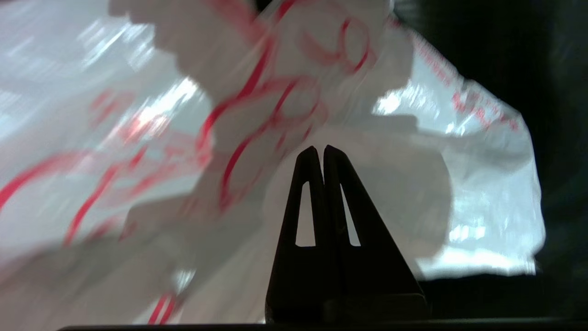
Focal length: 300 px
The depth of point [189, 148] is 5.2 in.
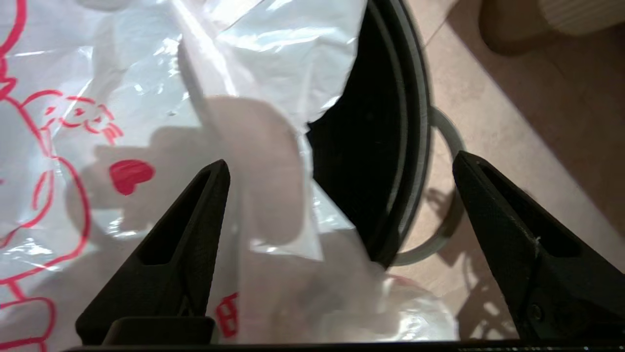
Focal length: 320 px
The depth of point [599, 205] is 26.7 in.
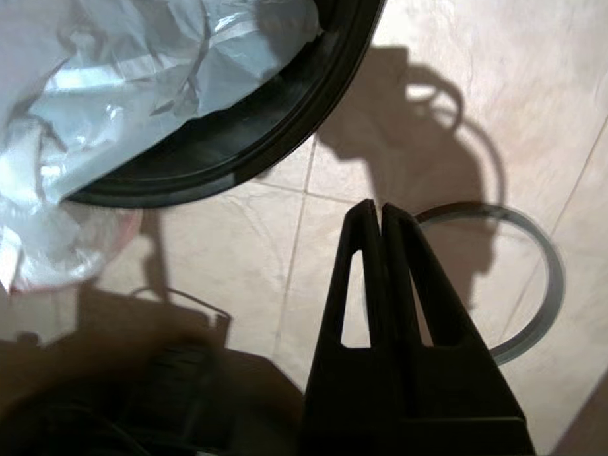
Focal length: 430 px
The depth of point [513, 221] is 19.0 in.
